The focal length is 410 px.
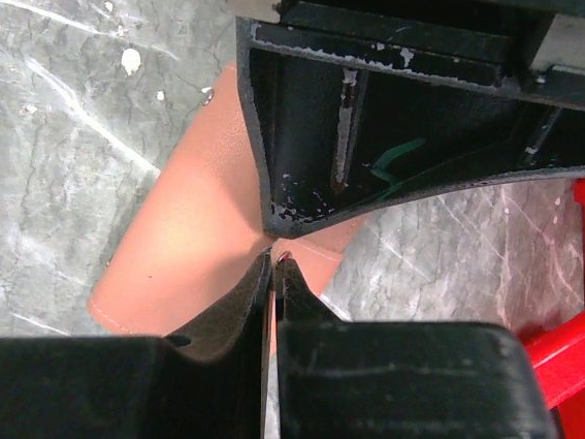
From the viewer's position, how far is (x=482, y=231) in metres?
0.215

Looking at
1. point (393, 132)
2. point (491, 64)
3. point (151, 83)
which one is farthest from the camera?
point (151, 83)

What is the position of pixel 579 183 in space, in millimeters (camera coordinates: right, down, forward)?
(157, -20, 219)

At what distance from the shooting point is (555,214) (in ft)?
0.746

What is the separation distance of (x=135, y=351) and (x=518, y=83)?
0.224 feet

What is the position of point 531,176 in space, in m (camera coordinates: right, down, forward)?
(0.050, -0.009, 0.084)

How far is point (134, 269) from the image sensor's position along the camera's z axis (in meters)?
0.161

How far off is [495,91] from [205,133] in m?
0.109

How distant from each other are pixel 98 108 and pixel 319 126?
0.090 m

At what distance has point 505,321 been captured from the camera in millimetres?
238

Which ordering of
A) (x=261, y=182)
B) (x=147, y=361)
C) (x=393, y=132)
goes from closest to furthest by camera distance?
(x=147, y=361)
(x=393, y=132)
(x=261, y=182)

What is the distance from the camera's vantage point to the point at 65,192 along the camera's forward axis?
0.491 feet

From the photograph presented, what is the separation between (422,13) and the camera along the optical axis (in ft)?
0.215

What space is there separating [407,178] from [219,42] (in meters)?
0.092

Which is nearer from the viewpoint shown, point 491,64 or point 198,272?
point 491,64

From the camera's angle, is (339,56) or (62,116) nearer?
(339,56)

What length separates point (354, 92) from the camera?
0.289 ft

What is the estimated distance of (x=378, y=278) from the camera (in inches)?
7.95

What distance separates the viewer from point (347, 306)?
0.659 ft

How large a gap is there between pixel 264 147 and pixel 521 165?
6.1 cm

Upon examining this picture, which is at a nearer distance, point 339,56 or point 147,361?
point 147,361

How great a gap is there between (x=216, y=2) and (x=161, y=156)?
6.1 cm

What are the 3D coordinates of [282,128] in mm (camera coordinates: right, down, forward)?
(-3, -24, 107)
